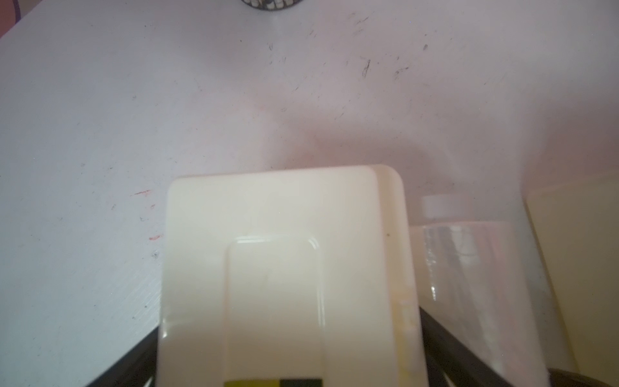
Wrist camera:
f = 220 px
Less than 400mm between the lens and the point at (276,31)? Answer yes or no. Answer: yes
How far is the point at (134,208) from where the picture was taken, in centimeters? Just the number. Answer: 17.5
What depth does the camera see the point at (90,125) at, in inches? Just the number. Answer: 7.6
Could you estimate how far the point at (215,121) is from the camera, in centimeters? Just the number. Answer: 18.6
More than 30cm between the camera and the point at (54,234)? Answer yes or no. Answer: no
